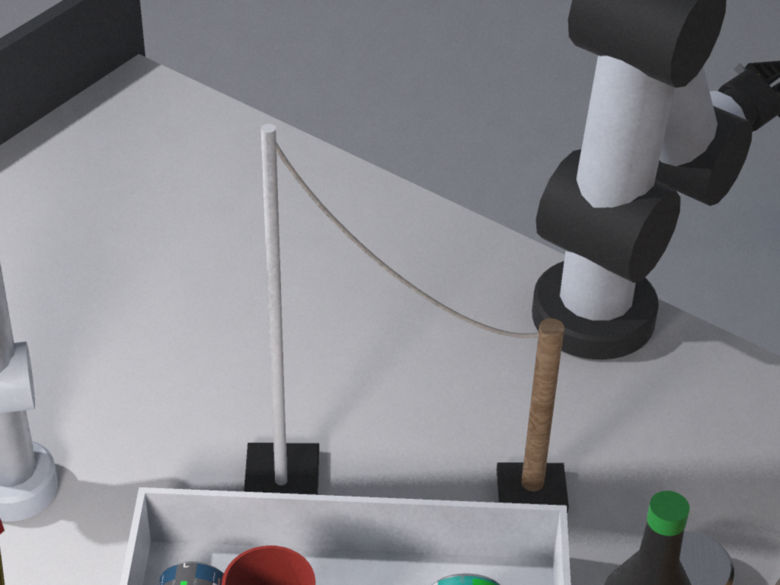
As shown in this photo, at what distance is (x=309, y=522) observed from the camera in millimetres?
1536

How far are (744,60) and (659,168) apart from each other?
1.940 metres

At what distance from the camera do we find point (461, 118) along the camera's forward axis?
3492mm

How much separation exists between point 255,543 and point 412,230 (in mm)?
500

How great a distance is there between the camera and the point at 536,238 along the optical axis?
3.207 m

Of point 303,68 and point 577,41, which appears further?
point 303,68

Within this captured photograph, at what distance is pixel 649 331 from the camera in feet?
5.807

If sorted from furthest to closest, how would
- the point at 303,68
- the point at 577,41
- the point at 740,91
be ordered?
the point at 303,68 → the point at 740,91 → the point at 577,41

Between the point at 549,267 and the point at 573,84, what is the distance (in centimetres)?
183.2

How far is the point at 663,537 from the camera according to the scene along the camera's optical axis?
1.228 meters

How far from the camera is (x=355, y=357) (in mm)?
1759

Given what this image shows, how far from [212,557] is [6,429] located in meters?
0.230

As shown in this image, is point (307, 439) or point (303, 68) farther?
point (303, 68)

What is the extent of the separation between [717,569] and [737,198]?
189.6 centimetres

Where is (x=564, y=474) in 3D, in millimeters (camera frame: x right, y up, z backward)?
(175, -182, -1624)

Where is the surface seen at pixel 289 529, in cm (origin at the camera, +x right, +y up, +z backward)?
(-9.5, -22.5, -154.4)

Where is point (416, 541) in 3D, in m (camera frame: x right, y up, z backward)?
(0.025, -0.238, -1.550)

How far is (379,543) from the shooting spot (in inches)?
61.17

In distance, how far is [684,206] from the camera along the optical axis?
329.0 centimetres

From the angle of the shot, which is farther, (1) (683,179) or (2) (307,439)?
(1) (683,179)

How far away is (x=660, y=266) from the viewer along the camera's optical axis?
3152mm

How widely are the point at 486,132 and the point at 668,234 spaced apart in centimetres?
176.2

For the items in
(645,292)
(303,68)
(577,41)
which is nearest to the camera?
(577,41)
